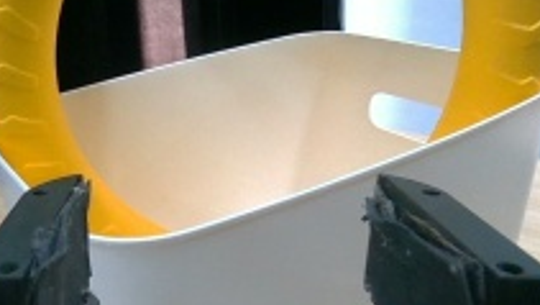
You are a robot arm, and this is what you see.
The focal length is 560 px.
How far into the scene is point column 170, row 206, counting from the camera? 37.3cm, roughly.
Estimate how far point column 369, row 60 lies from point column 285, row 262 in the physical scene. About 22.1cm.
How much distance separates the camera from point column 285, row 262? Close to 20.0cm.
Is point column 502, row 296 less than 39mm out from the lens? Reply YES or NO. NO.
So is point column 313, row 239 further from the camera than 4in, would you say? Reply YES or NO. YES.
